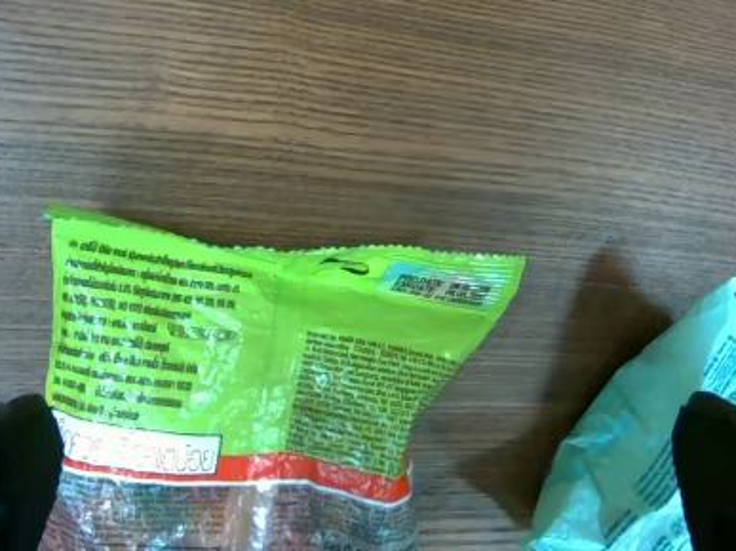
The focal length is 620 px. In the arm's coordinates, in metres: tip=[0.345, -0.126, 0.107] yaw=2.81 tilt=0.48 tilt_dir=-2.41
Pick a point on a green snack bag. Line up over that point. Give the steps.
Green snack bag: pixel (251, 363)
Where the gripper would land: (292, 311)
Offset right in the picture ~ -0.012 m
Offset up in the picture ~ -0.015 m
Picture right, in the arm's axes = (cos(yaw), sin(yaw)) = (cos(2.81), sin(2.81)) = (-0.946, 0.326)
Picture up, in the arm's axes = (-sin(yaw), cos(yaw)) = (-0.326, -0.946)
Move = offset right * picture right + offset up * picture up = -0.012 * (-0.946, 0.326) + (-0.015) * (-0.326, -0.946) = (0.016, 0.010) m
New position = tip + move = (0.345, -0.126) + (0.016, 0.010) = (0.361, -0.116) m
Distance to move = sqrt(0.016**2 + 0.010**2) = 0.019 m
Lined up to begin with (within 0.02 m)? 0.019 < 0.02, so yes
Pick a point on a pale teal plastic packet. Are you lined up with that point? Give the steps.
Pale teal plastic packet: pixel (611, 500)
Where the gripper would land: (292, 311)
Offset right in the picture ~ 0.111 m
Offset up in the picture ~ -0.072 m
Picture right, in the arm's axes = (cos(yaw), sin(yaw)) = (cos(2.81), sin(2.81)) = (-0.946, 0.326)
Picture up, in the arm's axes = (-sin(yaw), cos(yaw)) = (-0.326, -0.946)
Move = offset right * picture right + offset up * picture up = 0.111 * (-0.946, 0.326) + (-0.072) * (-0.326, -0.946) = (-0.082, 0.104) m
New position = tip + move = (0.345, -0.126) + (-0.082, 0.104) = (0.263, -0.022) m
Distance to move = sqrt((-0.082)**2 + 0.104**2) = 0.132 m
Lined up (within 0.02 m)? 0.132 >= 0.02, so no
